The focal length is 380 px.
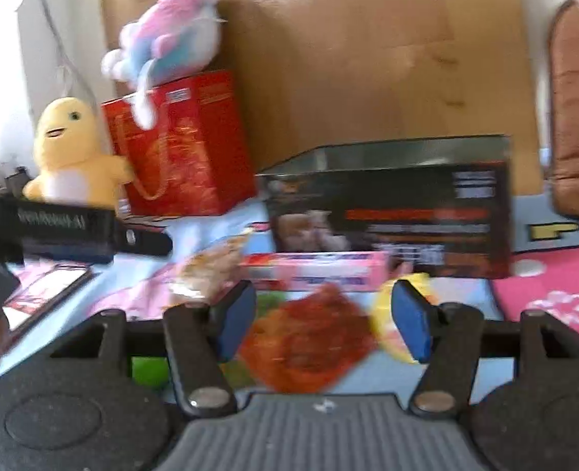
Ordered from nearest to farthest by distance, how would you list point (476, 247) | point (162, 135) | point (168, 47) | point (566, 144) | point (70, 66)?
point (476, 247) → point (566, 144) → point (168, 47) → point (162, 135) → point (70, 66)

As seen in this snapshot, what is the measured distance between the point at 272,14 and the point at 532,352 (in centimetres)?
52.5

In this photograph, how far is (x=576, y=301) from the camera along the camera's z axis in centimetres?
18.5

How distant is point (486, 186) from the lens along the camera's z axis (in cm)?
21.9

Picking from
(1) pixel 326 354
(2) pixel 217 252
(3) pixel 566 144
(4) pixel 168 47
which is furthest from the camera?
(4) pixel 168 47

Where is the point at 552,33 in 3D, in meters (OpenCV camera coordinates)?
(0.292, -0.221, 0.307)

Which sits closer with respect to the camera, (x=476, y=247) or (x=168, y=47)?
(x=476, y=247)

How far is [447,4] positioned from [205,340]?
0.43 metres

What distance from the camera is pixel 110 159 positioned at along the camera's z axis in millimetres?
532

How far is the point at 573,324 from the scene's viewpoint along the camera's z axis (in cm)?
16.9

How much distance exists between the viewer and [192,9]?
437mm

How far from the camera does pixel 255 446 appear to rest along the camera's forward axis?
4.7cm

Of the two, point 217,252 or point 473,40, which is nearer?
point 217,252

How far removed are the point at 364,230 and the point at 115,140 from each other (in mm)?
449

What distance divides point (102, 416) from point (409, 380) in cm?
16.1

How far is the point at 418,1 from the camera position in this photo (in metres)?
0.36

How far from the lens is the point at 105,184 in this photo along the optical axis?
527 millimetres

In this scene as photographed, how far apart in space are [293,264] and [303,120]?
0.30m

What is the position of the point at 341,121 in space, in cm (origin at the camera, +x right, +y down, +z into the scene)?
(6.9, -15.2, 49.2)

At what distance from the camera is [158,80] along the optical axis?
45.7cm

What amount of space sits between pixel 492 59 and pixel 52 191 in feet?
2.04

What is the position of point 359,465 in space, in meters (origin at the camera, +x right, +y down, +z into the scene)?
(0.008, 0.030, 0.043)

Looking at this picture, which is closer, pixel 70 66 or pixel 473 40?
pixel 473 40
